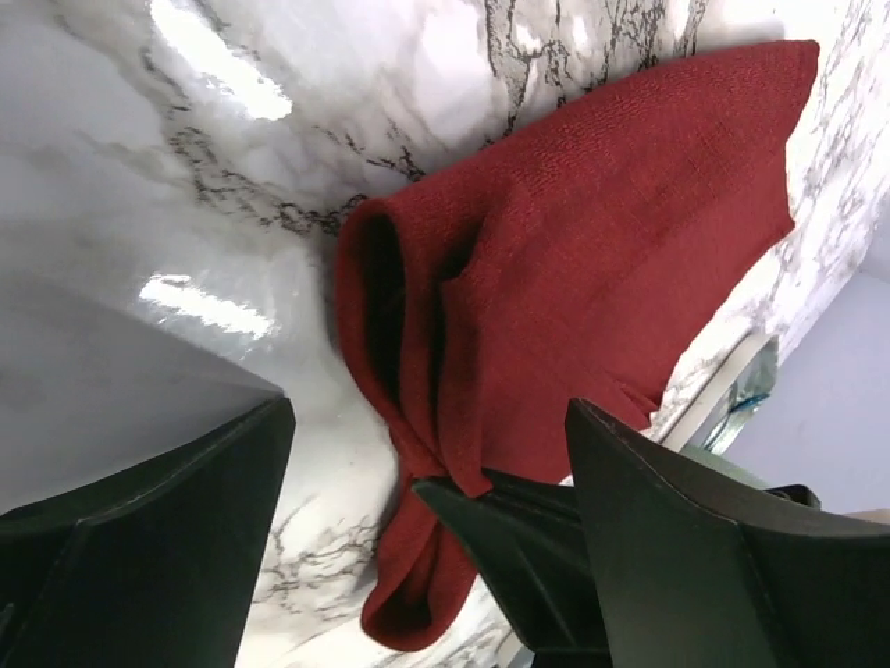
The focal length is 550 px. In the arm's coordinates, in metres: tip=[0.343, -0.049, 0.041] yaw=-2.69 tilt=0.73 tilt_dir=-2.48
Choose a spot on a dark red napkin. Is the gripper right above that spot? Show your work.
Dark red napkin: pixel (551, 270)
Where the gripper would land: (405, 391)
Gap right in the image ≈ 0.072 m
Gap up in the image ≈ 0.003 m
Image right, in the arm's axes = (cos(yaw), sin(yaw)) = (cos(-2.69), sin(-2.69)) = (-0.900, -0.436)
Image up, in the arm's axes = (-sin(yaw), cos(yaw)) = (0.436, -0.900)
Move = gap right × image right + gap up × image up = 0.072 × (-0.900, -0.436) + 0.003 × (0.436, -0.900) = (-0.063, -0.034) m
Goal = tip + move = (0.343, -0.049) + (-0.063, -0.034) = (0.280, -0.083) m
Distance to move = √((-0.063)² + (-0.034)²) = 0.072 m
Lined up (within 0.02 m)? 0.072 ≥ 0.02, so no
